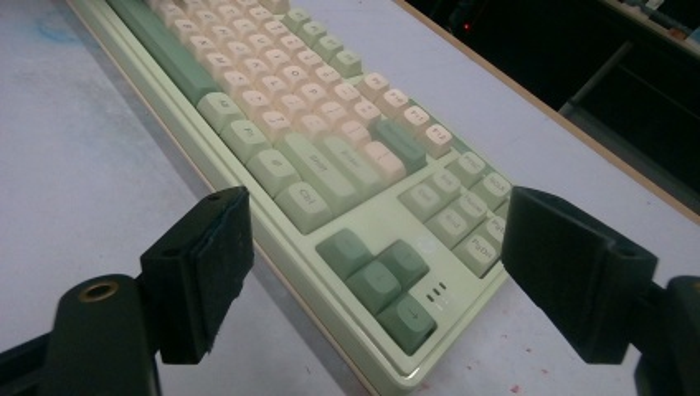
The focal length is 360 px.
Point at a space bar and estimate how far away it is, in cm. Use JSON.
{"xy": [185, 71], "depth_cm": 19.2}
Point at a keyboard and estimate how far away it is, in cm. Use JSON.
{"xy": [293, 124], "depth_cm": 19.7}
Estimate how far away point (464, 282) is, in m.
0.167
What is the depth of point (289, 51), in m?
0.238
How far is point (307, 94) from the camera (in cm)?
21.4
